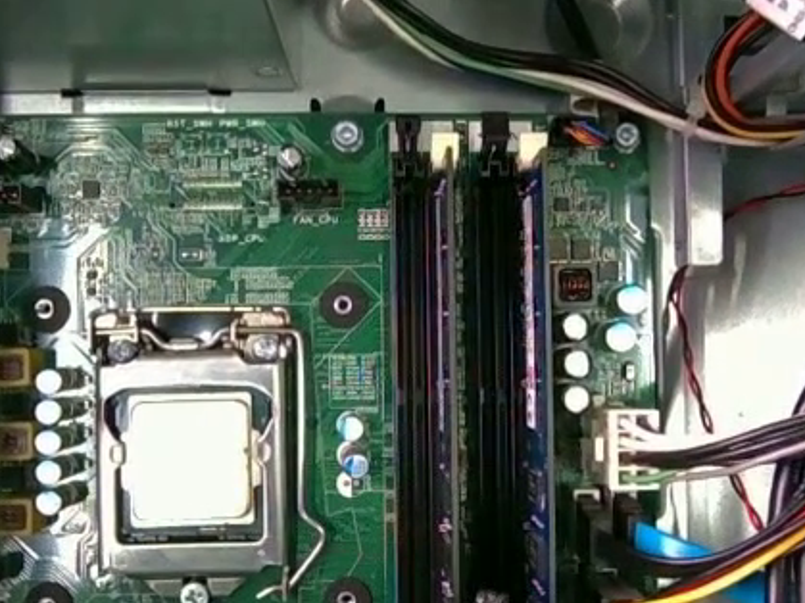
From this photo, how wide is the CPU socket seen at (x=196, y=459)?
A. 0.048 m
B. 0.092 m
A.
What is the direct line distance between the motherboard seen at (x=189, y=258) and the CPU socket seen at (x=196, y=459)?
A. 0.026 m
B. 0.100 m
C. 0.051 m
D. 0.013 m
C.
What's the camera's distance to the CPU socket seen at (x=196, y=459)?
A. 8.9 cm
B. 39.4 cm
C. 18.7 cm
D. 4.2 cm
C.
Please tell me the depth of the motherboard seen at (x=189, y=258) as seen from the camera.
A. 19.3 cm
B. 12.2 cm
A.
